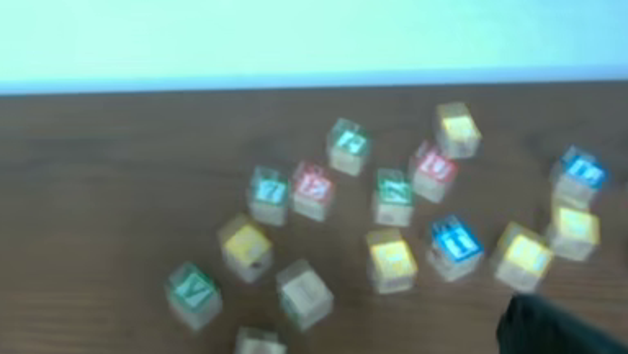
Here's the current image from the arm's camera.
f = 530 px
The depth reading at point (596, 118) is 62.0cm.
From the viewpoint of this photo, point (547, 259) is 46.3cm away.
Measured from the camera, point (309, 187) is 50.1cm away.
